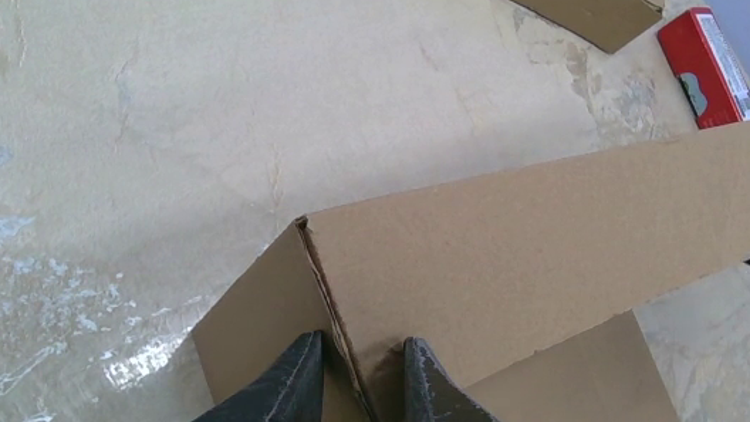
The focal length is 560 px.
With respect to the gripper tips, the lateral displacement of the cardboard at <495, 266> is 3.9 cm right.
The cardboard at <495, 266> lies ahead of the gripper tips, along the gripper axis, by 2.9 cm.
